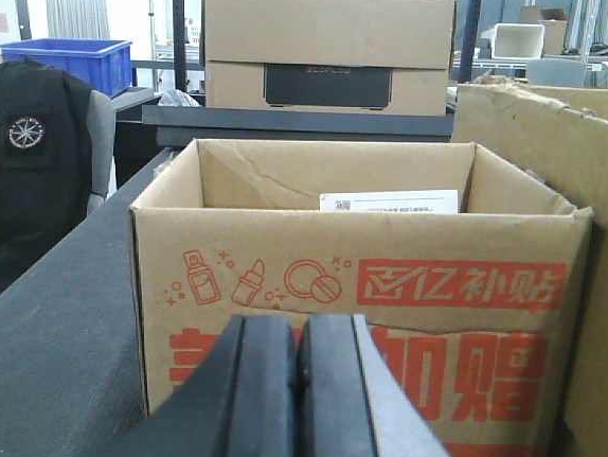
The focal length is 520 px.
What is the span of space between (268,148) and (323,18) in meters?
0.648

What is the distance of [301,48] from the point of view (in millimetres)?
948

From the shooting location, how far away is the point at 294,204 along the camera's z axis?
1.250ft

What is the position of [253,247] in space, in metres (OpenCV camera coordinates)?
(-0.022, 0.008, 0.229)

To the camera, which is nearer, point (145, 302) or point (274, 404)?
point (274, 404)

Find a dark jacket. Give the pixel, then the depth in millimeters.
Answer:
[20, 171], 1117 millimeters

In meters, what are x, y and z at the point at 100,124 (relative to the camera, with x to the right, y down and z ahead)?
(-0.469, -0.239, 1.182)

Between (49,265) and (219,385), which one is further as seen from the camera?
(49,265)

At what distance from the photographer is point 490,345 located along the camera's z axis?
245 millimetres

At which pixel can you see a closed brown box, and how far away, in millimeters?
(325, 52), 946 millimeters

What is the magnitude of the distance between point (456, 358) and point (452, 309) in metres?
0.026

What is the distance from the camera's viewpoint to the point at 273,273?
235mm

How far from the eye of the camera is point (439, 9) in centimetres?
92.1

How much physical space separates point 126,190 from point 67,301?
0.308 m

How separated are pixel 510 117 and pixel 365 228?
17.2 cm

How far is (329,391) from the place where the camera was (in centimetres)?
7.9

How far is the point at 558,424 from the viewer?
0.263m

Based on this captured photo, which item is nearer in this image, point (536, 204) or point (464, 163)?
point (536, 204)

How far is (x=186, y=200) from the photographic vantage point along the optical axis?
1.086 ft
